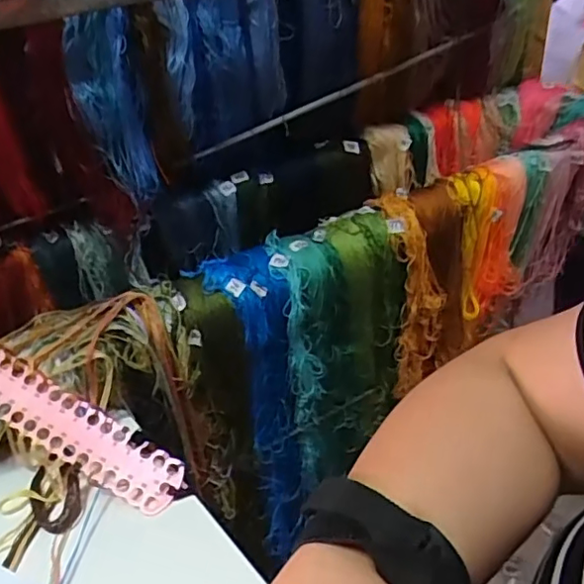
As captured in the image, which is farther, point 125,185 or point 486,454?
point 125,185

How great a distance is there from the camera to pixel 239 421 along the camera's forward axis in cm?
74.0

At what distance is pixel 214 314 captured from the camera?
67.4cm

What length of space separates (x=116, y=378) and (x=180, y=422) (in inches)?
3.75

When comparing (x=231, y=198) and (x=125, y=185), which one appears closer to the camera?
(x=125, y=185)

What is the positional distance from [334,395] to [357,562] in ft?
1.98

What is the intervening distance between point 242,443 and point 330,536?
0.52 metres

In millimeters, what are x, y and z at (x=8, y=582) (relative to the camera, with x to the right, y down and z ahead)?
(-245, 251, 487)

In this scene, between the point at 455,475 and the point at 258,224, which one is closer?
the point at 455,475

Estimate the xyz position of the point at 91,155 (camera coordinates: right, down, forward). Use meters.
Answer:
(-0.249, -0.169, 0.705)

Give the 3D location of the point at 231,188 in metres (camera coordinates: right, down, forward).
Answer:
(-0.089, -0.150, 0.841)

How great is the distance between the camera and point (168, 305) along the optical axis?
0.66 metres

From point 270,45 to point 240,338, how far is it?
39.6 cm

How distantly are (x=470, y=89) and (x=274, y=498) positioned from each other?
2.622 ft

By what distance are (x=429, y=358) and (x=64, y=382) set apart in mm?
545

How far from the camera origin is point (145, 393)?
64.2 cm

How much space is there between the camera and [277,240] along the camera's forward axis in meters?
0.73

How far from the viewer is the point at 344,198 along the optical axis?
980mm

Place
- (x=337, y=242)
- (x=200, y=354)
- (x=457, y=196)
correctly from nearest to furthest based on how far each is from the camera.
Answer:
(x=200, y=354) → (x=337, y=242) → (x=457, y=196)

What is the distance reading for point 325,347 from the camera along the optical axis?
0.78 meters

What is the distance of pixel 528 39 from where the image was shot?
1066mm

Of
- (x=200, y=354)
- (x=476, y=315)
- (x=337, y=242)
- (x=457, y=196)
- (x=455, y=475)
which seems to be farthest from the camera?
(x=476, y=315)

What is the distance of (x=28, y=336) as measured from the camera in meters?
0.62
